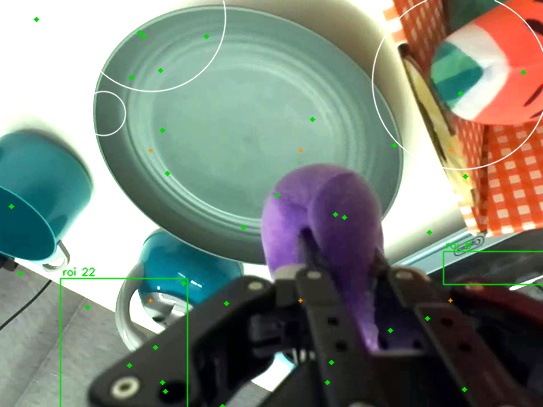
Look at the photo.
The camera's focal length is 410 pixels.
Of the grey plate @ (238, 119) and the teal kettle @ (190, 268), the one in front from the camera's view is the grey plate.
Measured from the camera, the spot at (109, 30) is 12.7 inches away.
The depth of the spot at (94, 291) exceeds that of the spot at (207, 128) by 10.5 inches.
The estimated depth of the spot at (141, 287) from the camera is 18.0 inches.
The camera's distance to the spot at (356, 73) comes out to 10.8 inches.
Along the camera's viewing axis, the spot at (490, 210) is 9.9 inches out.
